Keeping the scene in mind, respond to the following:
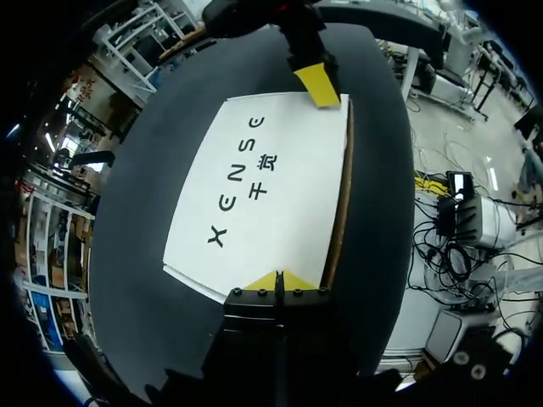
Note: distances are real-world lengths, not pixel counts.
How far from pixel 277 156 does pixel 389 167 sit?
0.11 m

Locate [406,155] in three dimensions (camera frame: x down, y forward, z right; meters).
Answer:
(-0.057, 0.147, 0.134)

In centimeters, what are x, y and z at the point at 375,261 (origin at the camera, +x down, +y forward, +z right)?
(4.4, 13.2, 8.2)

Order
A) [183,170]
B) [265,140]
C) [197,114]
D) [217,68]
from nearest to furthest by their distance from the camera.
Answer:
[265,140] < [183,170] < [197,114] < [217,68]

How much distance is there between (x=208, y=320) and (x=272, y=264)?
0.12 meters

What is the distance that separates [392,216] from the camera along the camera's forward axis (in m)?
0.14

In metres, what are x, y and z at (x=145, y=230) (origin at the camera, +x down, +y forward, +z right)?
(0.032, 0.224, -0.212)

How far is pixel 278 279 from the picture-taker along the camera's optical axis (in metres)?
0.10

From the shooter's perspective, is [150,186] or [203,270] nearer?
[203,270]

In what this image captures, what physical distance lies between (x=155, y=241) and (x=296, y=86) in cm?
30.5

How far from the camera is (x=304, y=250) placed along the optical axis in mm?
115

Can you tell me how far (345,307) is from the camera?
129 mm

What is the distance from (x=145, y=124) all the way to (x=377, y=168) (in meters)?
0.54

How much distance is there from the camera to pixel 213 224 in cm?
13.8

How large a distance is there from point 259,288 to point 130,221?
1.009 ft

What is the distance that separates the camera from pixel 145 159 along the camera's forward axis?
0.28 m

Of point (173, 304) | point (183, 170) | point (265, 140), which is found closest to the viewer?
point (265, 140)

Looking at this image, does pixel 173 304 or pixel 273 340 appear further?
pixel 173 304

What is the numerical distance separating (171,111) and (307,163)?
37.1 cm

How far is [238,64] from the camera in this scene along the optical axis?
0.29 meters

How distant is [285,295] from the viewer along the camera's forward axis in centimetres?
8.3

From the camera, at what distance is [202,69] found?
343 millimetres

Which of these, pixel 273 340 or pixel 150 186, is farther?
pixel 150 186
